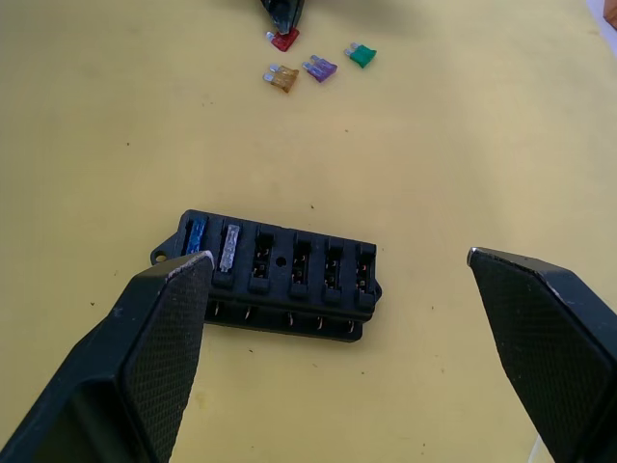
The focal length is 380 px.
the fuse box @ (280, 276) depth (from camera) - 17 cm.
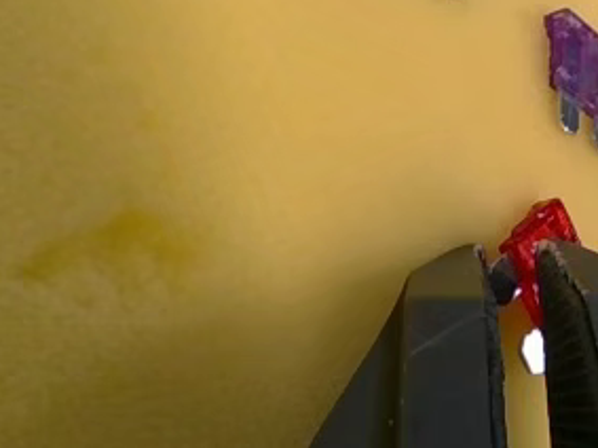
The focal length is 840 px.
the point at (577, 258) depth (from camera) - 9 cm.
